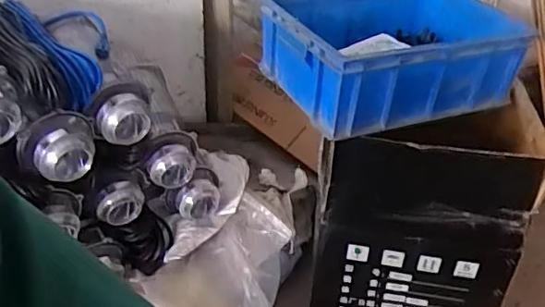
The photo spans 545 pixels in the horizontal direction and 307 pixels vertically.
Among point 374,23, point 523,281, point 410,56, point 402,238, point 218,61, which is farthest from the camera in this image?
point 218,61

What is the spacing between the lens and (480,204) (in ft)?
2.864

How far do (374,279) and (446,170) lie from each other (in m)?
0.262

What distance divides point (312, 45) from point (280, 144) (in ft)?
2.259

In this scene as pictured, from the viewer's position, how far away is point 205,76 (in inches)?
58.96

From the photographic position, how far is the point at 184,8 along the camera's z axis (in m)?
1.303

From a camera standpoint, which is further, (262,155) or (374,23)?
(262,155)

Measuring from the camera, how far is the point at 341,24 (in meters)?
1.013

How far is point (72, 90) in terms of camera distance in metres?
0.845

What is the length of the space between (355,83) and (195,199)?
45.5 centimetres

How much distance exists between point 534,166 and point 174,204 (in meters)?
0.674

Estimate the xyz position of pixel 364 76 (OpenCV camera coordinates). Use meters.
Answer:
(0.134, -0.112, 0.782)

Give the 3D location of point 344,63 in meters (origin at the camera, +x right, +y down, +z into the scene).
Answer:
(0.101, -0.127, 0.755)

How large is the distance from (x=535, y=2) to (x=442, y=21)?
429 mm

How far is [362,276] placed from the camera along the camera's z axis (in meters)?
0.993

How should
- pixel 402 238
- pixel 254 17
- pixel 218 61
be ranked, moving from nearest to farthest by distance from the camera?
pixel 402 238 < pixel 218 61 < pixel 254 17

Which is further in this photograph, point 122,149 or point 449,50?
point 122,149

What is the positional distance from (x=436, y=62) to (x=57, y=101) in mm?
587

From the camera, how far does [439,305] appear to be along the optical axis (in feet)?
3.291

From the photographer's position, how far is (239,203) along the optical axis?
1.133 meters

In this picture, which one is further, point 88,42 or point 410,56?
point 88,42

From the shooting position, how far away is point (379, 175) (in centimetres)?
87.9

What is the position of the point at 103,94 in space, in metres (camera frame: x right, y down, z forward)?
(-0.272, -0.095, 0.866)
